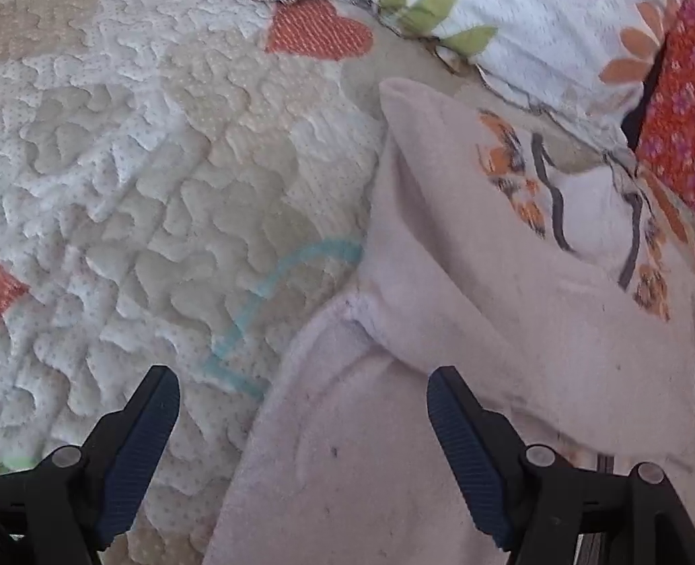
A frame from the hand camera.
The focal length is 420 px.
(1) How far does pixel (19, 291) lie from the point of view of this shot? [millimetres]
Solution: 135
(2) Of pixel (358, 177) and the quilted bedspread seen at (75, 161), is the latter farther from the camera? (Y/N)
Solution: N.
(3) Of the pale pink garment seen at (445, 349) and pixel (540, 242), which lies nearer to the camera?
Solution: pale pink garment seen at (445, 349)
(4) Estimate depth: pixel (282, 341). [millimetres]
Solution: 185
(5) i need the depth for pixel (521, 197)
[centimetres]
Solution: 27.6
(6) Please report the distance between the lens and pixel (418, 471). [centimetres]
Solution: 17.6
